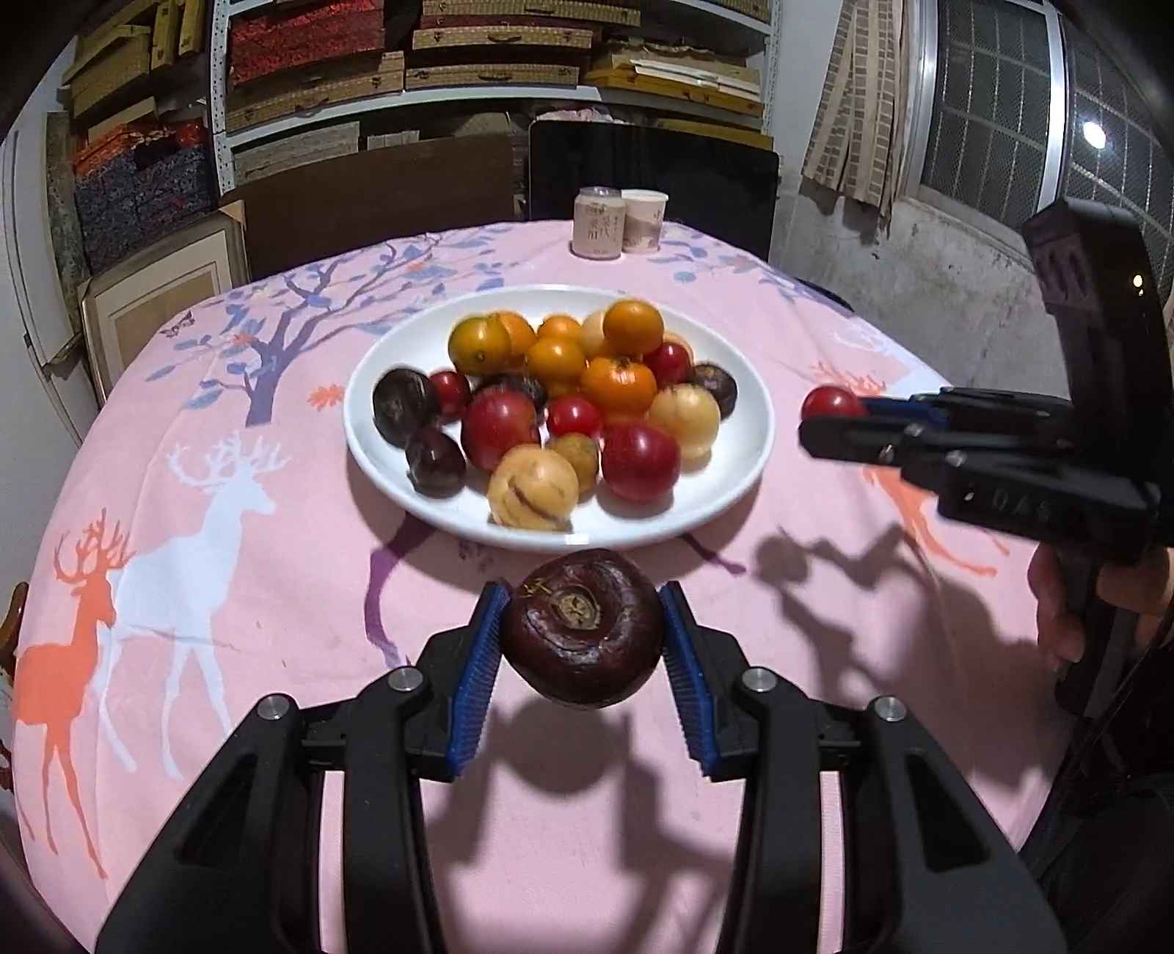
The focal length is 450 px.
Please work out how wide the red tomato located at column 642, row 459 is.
I'd estimate 3.7 centimetres.
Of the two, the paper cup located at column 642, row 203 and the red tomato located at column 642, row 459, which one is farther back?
It's the paper cup.
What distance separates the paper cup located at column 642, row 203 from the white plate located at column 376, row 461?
Looks like 49.3 centimetres.
